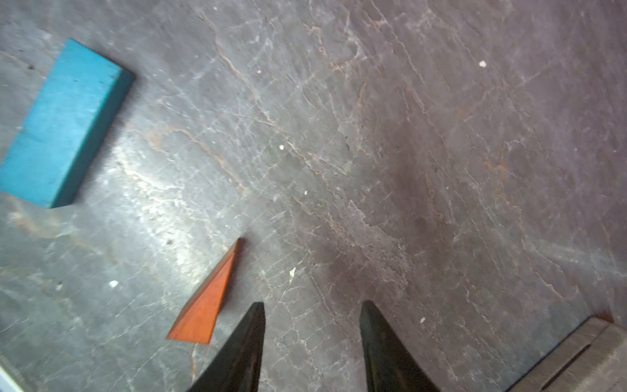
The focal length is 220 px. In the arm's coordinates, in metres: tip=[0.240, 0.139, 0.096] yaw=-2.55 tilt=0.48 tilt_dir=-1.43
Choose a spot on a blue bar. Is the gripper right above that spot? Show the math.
Blue bar: at (64, 126)
Where the gripper would land: (287, 254)
Gap right in the image ≈ -0.133 m
Gap up in the image ≈ 0.083 m
Image right, in the arm's axes = (cos(yaw), sin(yaw)) = (cos(-2.55), sin(-2.55)) = (-0.830, -0.558)
Image up, in the arm's axes = (-sin(yaw), cos(yaw)) = (0.558, -0.830)
Move = gap right × image right + gap up × image up = -0.133 × (-0.830, -0.558) + 0.083 × (0.558, -0.830) = (0.157, 0.005) m
Goal = tip + move = (0.240, 0.139) + (0.157, 0.005) = (0.397, 0.144) m
Length of the move = √(0.157² + 0.005²) = 0.157 m
Lined up (within 0.02 m)? 0.157 ≥ 0.02, so no
